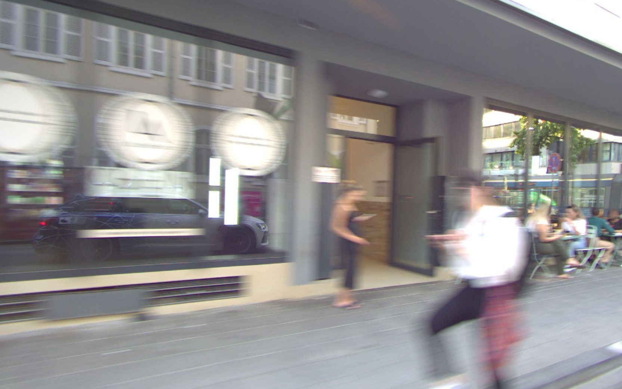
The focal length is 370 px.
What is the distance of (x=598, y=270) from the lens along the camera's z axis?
7.30 metres

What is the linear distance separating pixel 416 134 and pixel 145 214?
7.33 meters

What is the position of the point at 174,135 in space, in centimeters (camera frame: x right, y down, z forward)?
(-150, -62, 414)

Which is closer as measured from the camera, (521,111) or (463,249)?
(463,249)

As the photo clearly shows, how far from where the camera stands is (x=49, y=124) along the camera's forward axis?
3662mm

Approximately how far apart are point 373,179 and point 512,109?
3046mm

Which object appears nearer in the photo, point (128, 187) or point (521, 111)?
point (128, 187)

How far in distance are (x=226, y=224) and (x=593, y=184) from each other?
846cm

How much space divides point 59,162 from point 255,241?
2.21m

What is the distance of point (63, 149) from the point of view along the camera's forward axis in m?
3.73

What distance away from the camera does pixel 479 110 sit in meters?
6.46

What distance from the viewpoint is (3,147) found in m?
3.51

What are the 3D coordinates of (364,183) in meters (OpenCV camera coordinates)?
(1.20, -0.23, 8.15)

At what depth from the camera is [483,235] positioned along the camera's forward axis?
7.37ft

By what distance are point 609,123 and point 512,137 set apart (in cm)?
2707

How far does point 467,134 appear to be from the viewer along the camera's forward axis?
6390 mm

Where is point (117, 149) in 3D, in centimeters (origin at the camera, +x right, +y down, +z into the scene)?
(-201, -45, 392)

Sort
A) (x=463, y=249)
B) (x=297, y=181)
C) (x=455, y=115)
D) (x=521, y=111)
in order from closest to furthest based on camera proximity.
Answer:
1. (x=463, y=249)
2. (x=297, y=181)
3. (x=455, y=115)
4. (x=521, y=111)

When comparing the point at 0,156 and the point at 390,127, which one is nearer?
the point at 0,156

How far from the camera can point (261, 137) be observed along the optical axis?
15.2 ft

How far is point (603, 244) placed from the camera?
292 inches

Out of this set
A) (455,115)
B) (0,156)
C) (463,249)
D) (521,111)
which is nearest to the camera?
(463,249)

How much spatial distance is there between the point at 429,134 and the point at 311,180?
9.56ft
